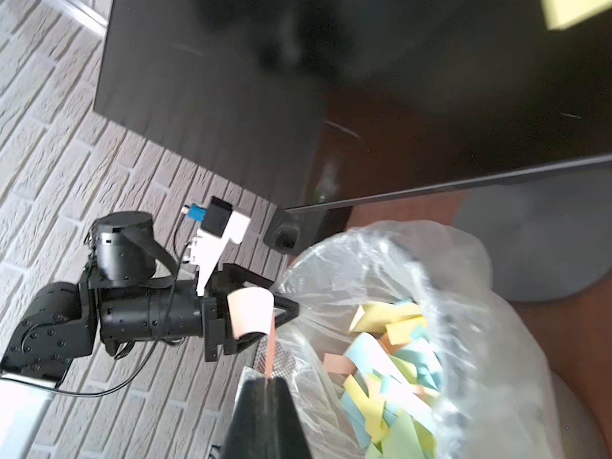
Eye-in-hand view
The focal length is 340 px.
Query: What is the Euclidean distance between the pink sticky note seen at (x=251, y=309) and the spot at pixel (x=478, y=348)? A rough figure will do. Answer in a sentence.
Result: The distance is about 21 cm.
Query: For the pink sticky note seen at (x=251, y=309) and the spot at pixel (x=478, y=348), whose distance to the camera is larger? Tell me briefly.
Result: the pink sticky note seen at (x=251, y=309)
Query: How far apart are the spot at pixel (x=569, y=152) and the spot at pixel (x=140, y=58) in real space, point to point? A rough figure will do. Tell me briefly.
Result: Somewhere around 38 cm.
